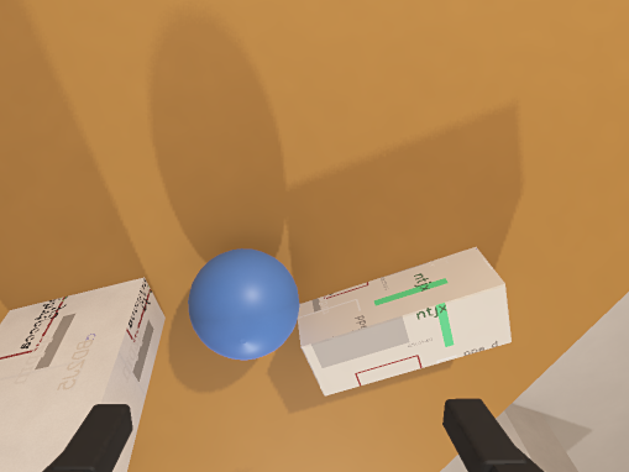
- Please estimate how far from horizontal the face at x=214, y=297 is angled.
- 51 deg.
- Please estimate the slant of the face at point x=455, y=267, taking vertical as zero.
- 0 deg.
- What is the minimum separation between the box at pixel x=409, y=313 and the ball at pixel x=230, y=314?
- 0.9 cm.
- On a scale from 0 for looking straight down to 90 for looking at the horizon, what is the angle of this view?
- 30 deg.
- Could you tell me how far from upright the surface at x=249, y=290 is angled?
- 40 deg.
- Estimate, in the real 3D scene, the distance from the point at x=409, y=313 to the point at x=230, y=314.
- 9.2 cm.
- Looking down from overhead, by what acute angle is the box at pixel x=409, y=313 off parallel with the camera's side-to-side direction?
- 18 deg.
